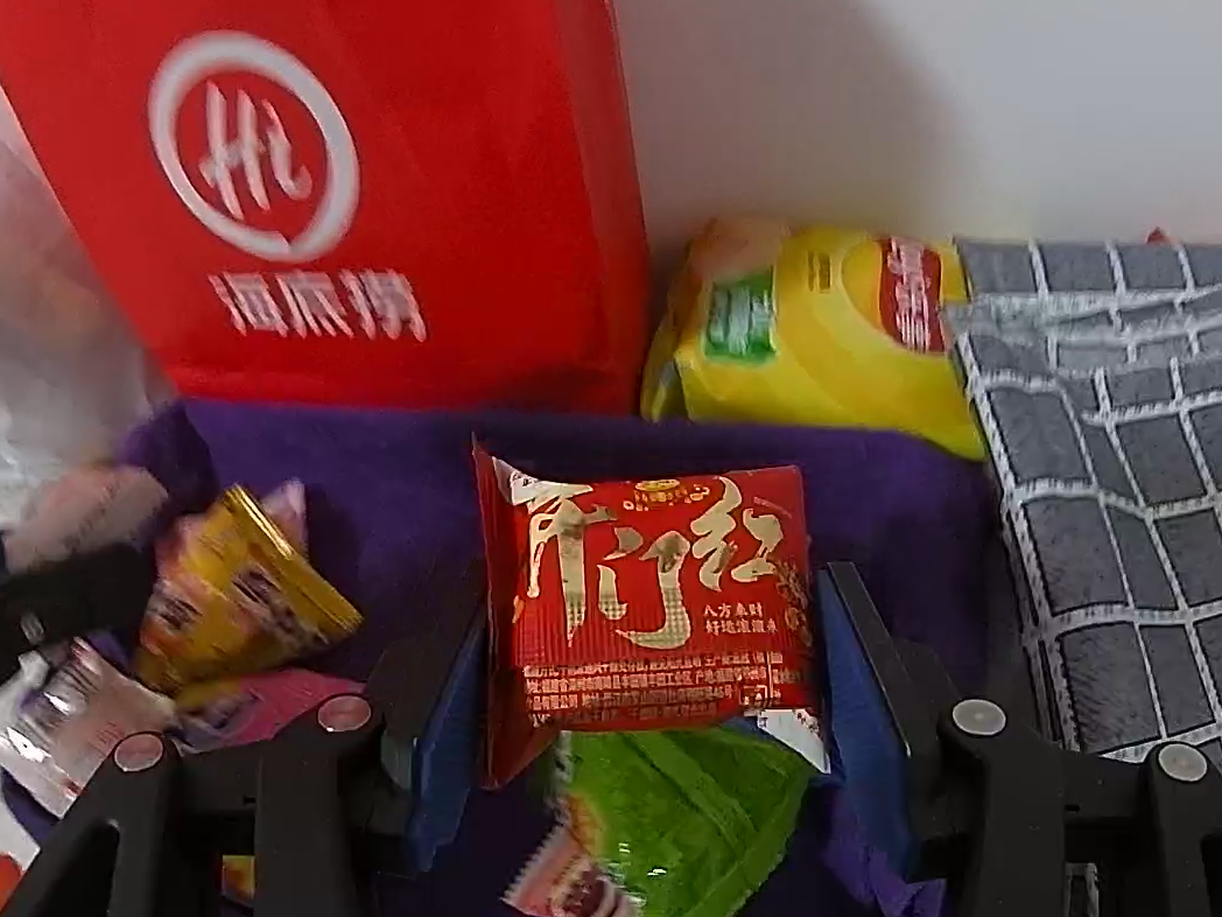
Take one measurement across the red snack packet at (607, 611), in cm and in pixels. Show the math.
Actual span: about 4.8 cm
Edges: (490, 616), (807, 604)
Apparent span = sqrt((807 - 490)^2 + (616 - 604)^2) = 317 px
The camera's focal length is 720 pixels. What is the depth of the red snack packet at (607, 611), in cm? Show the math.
Depth = focal length * actual span / apparent span = 720 * 4.8 / 317 = 10.9 cm
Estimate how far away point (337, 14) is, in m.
0.158
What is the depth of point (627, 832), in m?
0.145
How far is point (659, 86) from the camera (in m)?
0.287
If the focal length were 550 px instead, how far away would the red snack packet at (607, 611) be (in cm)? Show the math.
Depth = focal length * actual span / apparent span = 550 * 4.8 / 317 = 8.3 cm
